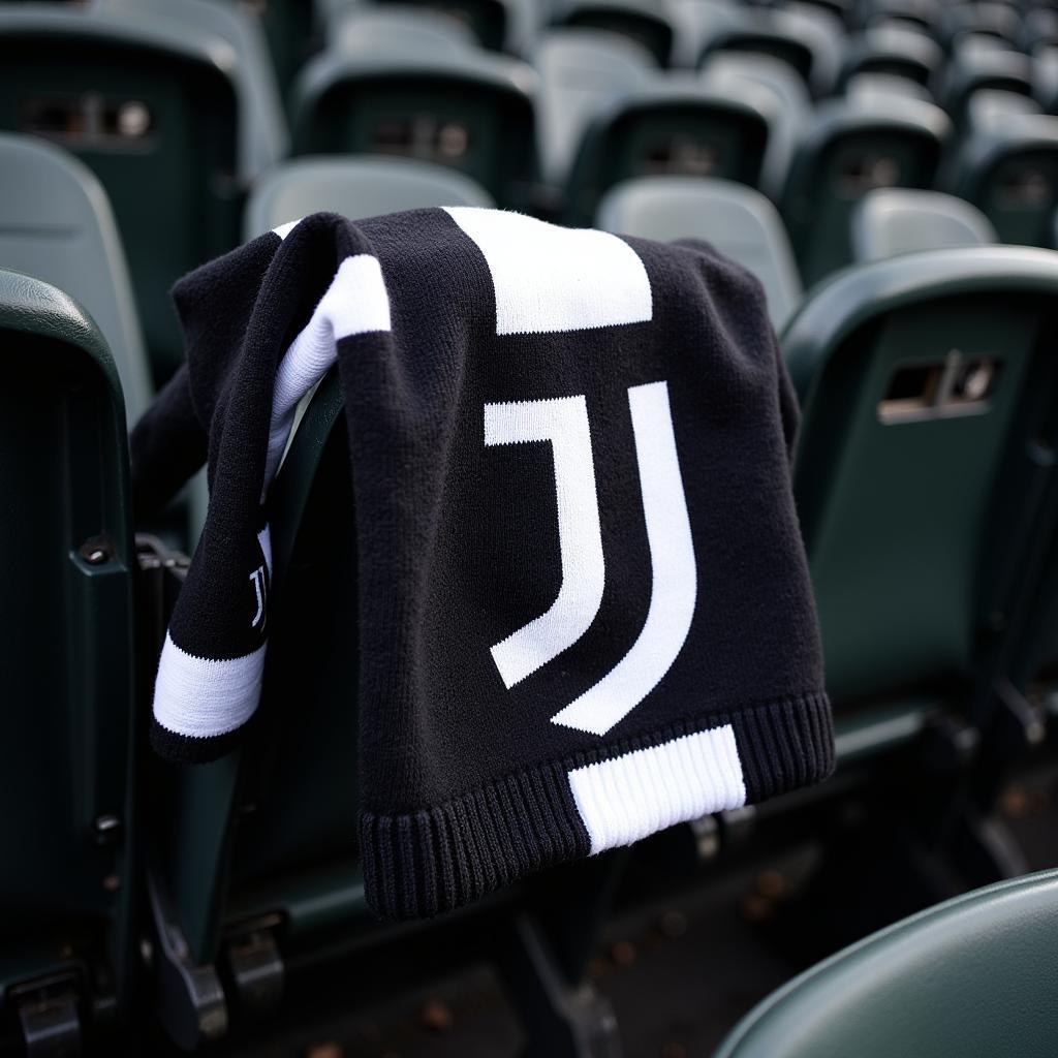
[request] Need depth of the dark green seat back @ (426, 115) from the camera.
[reply] In camera coordinates, the dark green seat back @ (426, 115) has a depth of 3.01 m.
[request] Give me the longest visible dimension of the dark green seat back @ (426, 115).
[reply] The maximum extent of the dark green seat back @ (426, 115) is roughly 0.42 m.
